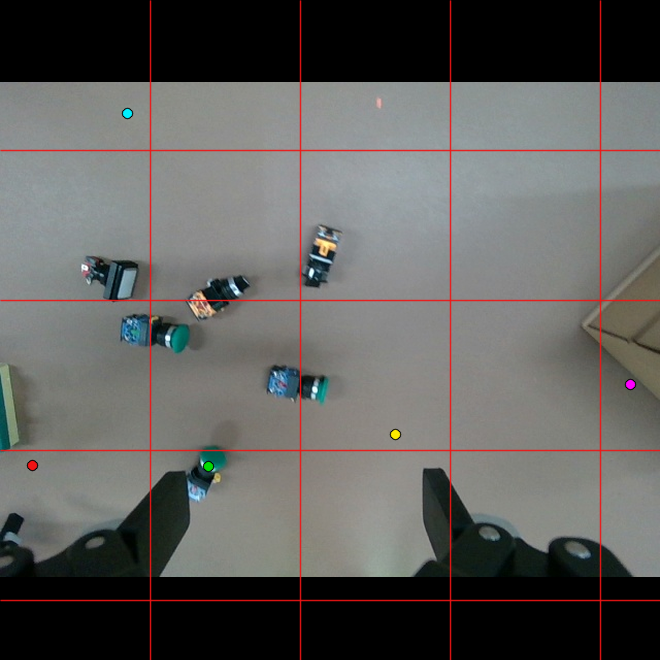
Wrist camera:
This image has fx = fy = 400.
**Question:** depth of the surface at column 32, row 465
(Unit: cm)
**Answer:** 58.8 cm

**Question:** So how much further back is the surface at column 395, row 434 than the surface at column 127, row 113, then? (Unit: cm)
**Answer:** 10.4 cm

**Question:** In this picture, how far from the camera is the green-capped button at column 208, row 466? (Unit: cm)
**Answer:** 55.0 cm

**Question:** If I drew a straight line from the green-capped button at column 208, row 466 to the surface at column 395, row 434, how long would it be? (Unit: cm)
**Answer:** 26.5 cm

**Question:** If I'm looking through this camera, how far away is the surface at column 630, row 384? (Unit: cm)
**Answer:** 55.2 cm

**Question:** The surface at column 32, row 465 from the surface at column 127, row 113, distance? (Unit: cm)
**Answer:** 51.5 cm

